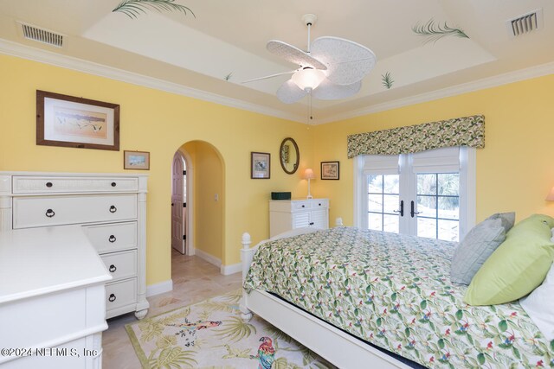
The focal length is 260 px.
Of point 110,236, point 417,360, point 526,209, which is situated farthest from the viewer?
point 526,209

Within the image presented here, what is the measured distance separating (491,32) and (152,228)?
3996mm

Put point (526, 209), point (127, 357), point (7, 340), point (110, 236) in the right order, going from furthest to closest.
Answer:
point (526, 209), point (110, 236), point (127, 357), point (7, 340)

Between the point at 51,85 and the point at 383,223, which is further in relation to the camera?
the point at 383,223

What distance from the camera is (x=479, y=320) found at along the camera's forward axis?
1.19 metres

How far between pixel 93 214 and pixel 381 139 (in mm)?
3785

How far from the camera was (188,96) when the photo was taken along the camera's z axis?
11.5 ft

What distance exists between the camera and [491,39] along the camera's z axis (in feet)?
7.79

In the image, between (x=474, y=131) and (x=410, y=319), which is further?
(x=474, y=131)

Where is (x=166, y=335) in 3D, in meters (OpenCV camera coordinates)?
(-0.99, 1.36, 2.34)

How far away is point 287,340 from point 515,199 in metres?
2.99

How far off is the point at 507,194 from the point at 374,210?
1.69 meters

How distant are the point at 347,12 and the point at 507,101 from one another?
2.19 meters

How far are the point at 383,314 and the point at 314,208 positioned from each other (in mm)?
2990

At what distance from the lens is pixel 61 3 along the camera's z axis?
1.93 metres

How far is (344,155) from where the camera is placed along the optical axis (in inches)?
182

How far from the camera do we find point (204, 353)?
2104 millimetres

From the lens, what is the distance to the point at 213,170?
170 inches

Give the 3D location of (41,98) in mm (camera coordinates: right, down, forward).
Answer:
(-2265, -831, 2506)

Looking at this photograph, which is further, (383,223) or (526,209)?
(383,223)

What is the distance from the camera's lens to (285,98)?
2543mm

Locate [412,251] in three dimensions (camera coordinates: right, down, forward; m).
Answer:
(1.08, 0.54, 2.08)

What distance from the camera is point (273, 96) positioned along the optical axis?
381 centimetres
